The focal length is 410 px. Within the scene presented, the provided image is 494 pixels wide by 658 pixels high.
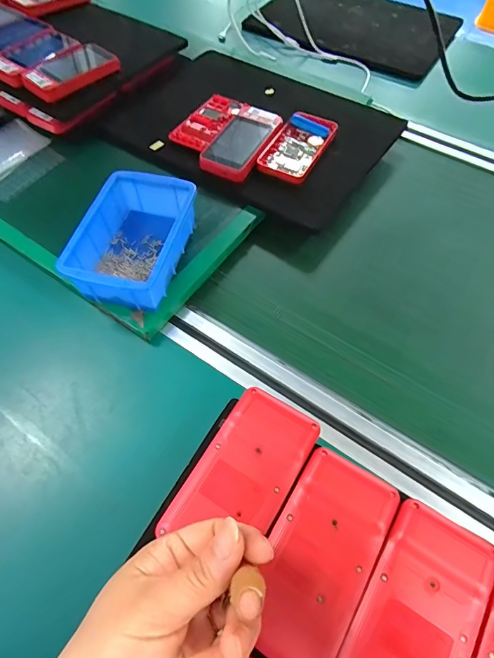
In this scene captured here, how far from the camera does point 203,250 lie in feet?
1.511

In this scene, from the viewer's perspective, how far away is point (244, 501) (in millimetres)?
267

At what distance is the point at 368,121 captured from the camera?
0.590m

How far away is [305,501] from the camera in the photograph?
267mm

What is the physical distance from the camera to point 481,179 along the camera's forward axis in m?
0.586

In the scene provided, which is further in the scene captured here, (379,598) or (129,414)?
(129,414)

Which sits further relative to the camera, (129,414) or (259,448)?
(129,414)

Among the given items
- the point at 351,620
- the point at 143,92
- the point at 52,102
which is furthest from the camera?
the point at 143,92

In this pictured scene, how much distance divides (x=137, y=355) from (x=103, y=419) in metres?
0.123

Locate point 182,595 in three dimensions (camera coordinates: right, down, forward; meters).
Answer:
(-0.029, 0.122, 0.186)

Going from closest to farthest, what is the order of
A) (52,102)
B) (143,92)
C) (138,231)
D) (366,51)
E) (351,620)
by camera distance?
(351,620) < (138,231) < (52,102) < (143,92) < (366,51)

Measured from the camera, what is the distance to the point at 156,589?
190 millimetres

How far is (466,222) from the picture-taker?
55.8 centimetres

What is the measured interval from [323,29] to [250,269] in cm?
57.4

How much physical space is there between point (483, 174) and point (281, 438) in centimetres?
53.3

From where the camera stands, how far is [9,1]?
0.670 meters

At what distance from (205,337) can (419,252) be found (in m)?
0.314

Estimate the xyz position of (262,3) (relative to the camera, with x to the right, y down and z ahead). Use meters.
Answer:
(0.028, -0.606, 0.761)

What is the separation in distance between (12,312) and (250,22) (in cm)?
68.8

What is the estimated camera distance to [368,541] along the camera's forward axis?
0.836 feet

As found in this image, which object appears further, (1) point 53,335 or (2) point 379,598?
(1) point 53,335

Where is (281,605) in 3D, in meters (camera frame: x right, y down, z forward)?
(0.020, 0.162, 0.240)

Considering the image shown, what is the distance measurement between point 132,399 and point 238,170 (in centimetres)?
44.3
